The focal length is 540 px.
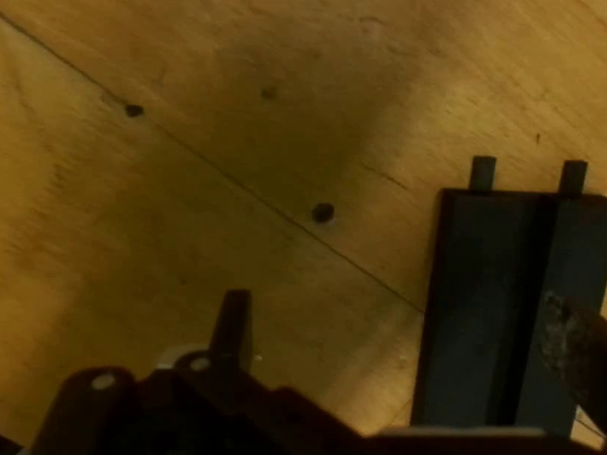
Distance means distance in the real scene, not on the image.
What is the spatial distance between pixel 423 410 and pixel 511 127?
0.115m

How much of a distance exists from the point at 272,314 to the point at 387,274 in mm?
48

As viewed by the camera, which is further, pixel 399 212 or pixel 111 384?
pixel 399 212

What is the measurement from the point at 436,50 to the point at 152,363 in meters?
0.159

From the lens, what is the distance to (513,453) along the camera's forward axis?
0.091m

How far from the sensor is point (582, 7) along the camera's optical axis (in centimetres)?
19.1

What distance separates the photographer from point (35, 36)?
0.180 meters

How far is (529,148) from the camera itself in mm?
203

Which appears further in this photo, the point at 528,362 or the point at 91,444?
the point at 528,362

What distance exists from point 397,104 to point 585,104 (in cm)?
7.0

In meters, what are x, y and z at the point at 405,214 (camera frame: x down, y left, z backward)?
(-0.005, -0.038, -0.206)

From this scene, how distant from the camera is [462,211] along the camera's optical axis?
0.197 metres

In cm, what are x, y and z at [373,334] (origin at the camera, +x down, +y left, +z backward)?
(4.3, -2.8, -21.9)

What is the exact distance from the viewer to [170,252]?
7.97 inches

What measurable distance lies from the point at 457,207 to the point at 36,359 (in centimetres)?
17.0

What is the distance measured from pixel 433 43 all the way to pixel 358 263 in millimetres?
84

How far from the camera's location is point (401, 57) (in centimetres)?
19.1

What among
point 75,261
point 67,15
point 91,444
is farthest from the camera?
point 75,261

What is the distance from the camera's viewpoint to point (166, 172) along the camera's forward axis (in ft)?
0.638

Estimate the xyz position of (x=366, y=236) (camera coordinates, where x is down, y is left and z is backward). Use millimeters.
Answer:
(3, -24, -207)

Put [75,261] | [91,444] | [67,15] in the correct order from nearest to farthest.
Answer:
[91,444], [67,15], [75,261]

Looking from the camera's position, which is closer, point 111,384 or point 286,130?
point 111,384

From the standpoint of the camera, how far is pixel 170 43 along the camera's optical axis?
0.183 m
